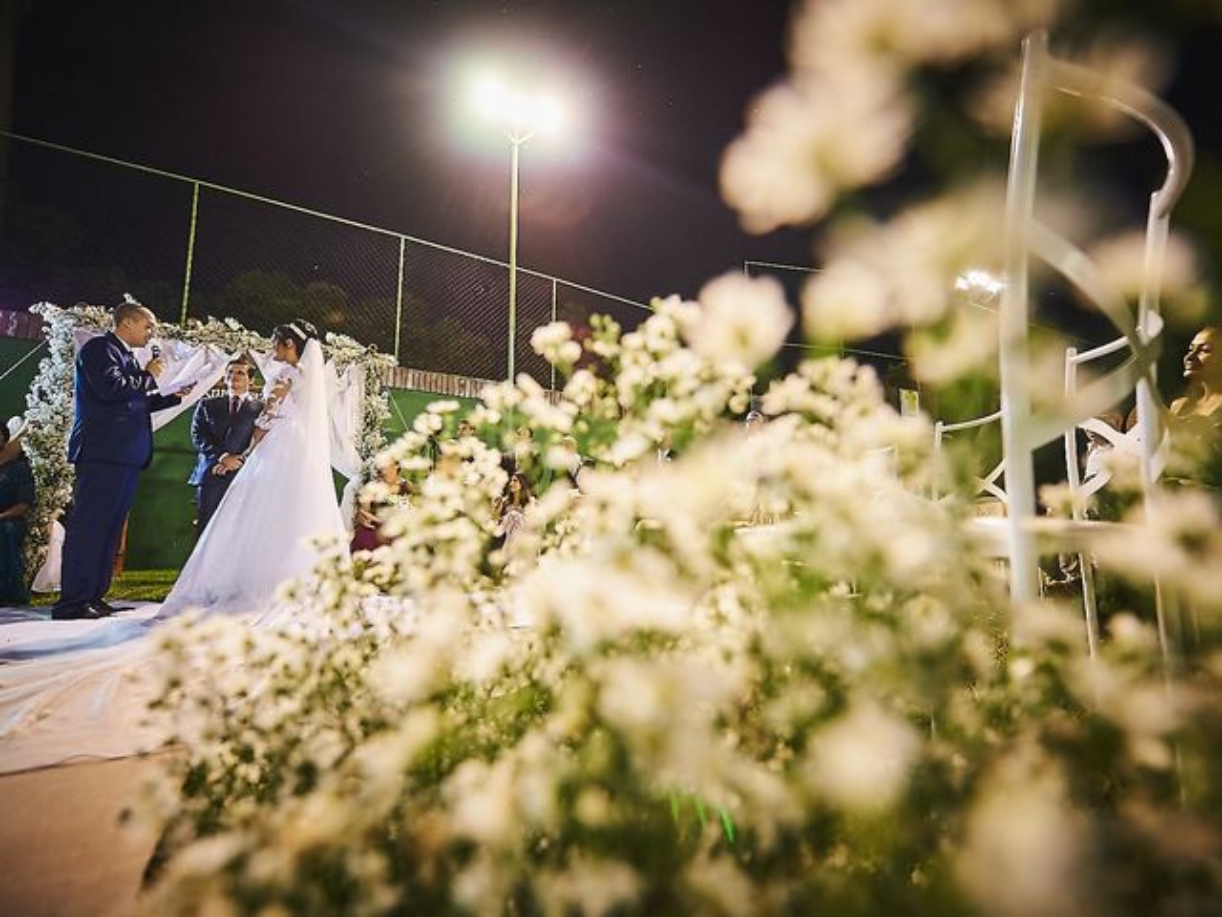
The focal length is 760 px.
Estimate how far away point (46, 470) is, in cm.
434.8
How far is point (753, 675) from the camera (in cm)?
124.1
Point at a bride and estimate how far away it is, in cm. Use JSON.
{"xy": [272, 491], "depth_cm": 401.4}
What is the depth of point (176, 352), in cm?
472.1
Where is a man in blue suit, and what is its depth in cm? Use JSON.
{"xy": [109, 455], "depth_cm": 366.1}
